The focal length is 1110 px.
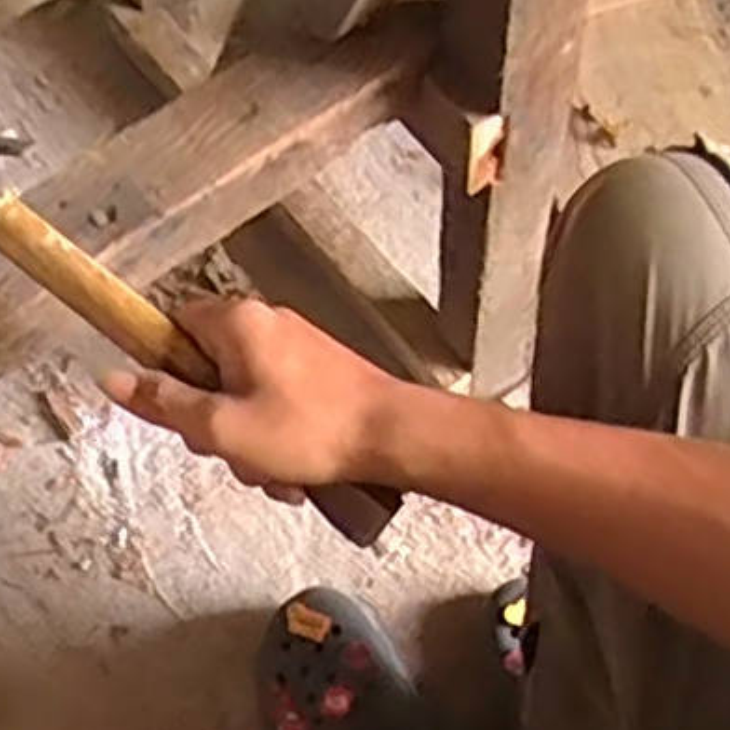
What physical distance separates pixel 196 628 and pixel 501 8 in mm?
522

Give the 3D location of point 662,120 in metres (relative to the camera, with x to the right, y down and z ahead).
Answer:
(0.263, -0.216, 0.984)

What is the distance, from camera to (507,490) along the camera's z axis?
42.9 centimetres

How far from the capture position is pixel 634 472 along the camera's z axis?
41.4 cm

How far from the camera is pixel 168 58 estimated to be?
1007mm

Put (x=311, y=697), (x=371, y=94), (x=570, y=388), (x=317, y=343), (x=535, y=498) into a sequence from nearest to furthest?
(x=535, y=498) → (x=317, y=343) → (x=570, y=388) → (x=371, y=94) → (x=311, y=697)

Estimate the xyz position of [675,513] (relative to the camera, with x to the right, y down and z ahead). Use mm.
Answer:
(115, 55, 403)

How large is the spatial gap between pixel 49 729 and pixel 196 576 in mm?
151

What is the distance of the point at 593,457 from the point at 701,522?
1.88 inches

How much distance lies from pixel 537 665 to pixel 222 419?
0.28m

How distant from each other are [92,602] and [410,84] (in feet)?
1.56

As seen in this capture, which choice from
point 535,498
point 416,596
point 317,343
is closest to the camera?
point 535,498

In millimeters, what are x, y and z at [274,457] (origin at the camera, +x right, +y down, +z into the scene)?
(-36, 37, 449)

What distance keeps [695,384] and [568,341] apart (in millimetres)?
66

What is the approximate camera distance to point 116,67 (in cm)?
105.9

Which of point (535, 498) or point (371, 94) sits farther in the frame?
point (371, 94)

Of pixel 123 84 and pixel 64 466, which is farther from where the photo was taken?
pixel 123 84

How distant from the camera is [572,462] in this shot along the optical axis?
0.42m

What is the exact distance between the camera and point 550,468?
0.42 metres

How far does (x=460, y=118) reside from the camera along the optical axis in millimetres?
589

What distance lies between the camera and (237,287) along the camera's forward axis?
95.2 cm

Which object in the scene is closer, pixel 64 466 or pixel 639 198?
pixel 639 198

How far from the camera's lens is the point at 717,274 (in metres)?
0.48
